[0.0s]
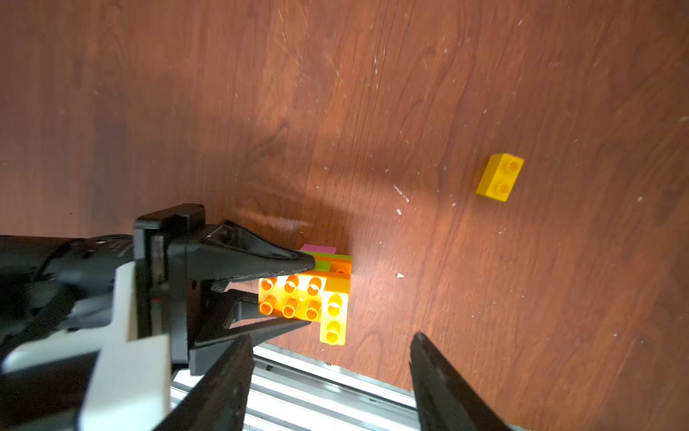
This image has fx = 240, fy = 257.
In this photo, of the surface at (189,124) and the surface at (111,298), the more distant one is the surface at (189,124).
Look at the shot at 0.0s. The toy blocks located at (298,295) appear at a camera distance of 17 centimeters.
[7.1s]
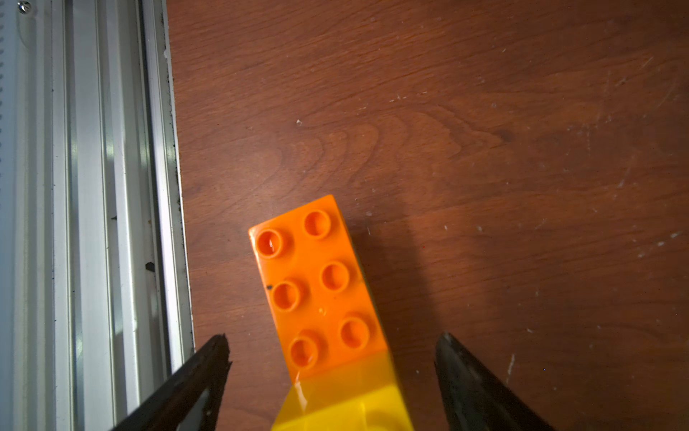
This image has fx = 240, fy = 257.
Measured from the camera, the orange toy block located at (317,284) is 8 centimeters away.
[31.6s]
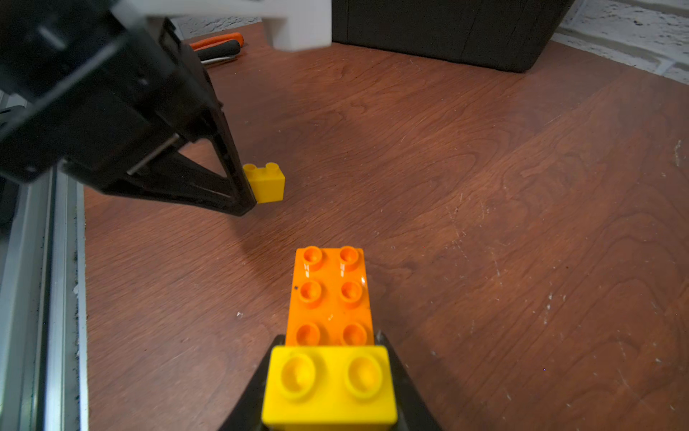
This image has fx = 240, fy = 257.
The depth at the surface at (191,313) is 15 centimeters.
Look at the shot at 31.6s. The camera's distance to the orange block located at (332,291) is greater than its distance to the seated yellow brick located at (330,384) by 3 centimeters.
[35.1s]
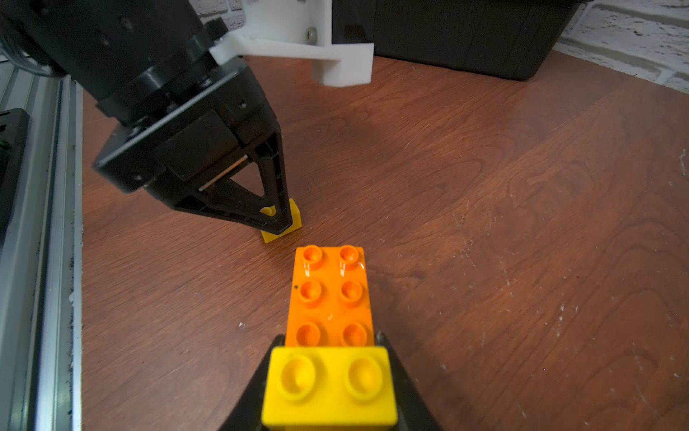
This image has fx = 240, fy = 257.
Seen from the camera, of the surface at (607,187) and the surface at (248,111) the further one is the surface at (607,187).
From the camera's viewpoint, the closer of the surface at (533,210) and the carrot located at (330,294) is the carrot located at (330,294).
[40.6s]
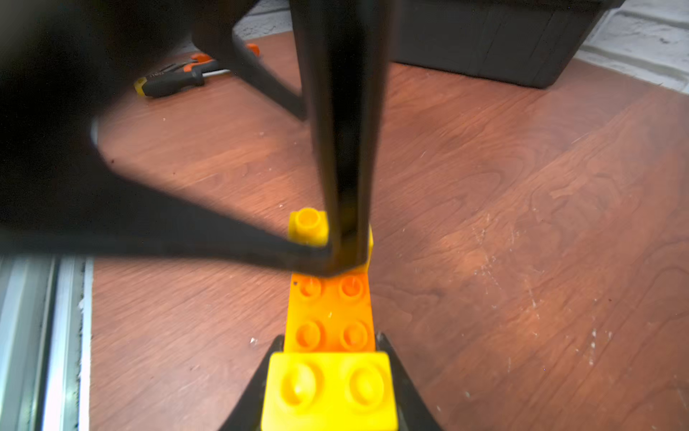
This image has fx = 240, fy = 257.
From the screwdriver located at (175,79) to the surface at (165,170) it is 17 centimeters.
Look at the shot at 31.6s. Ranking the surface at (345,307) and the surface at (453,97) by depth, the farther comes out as the surface at (453,97).
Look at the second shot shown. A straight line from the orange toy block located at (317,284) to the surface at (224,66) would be 16 centimeters long.
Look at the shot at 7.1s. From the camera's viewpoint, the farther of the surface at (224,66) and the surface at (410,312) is the surface at (224,66).
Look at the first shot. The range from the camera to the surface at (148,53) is 22 centimeters.
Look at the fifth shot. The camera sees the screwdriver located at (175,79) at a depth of 33 centimeters.
